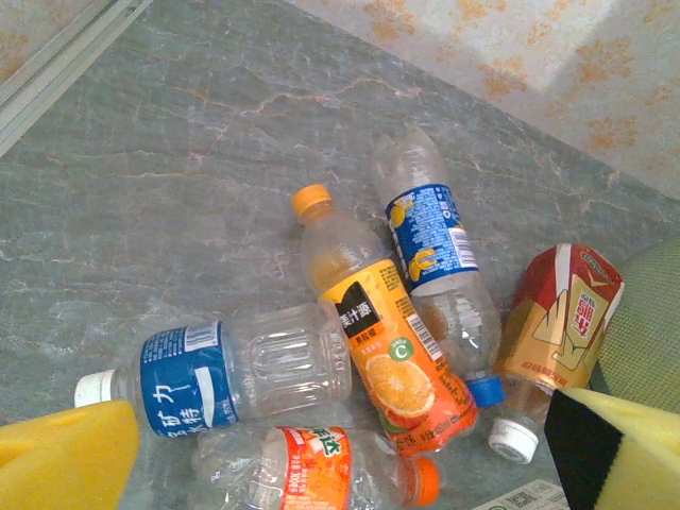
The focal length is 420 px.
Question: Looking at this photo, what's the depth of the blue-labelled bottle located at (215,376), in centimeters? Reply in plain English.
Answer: The blue-labelled bottle located at (215,376) has a depth from the camera of 23.3cm.

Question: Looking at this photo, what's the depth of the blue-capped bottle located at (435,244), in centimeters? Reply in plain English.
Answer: The blue-capped bottle located at (435,244) has a depth from the camera of 32.0cm.

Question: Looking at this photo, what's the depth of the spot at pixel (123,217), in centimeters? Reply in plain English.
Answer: The spot at pixel (123,217) has a depth from the camera of 32.0cm.

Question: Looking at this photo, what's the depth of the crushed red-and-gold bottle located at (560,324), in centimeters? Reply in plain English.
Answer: The crushed red-and-gold bottle located at (560,324) has a depth from the camera of 31.3cm.

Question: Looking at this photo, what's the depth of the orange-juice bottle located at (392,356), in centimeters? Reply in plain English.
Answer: The orange-juice bottle located at (392,356) has a depth from the camera of 27.5cm.

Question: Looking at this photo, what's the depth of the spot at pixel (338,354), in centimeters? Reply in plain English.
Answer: The spot at pixel (338,354) has a depth from the camera of 24.6cm.

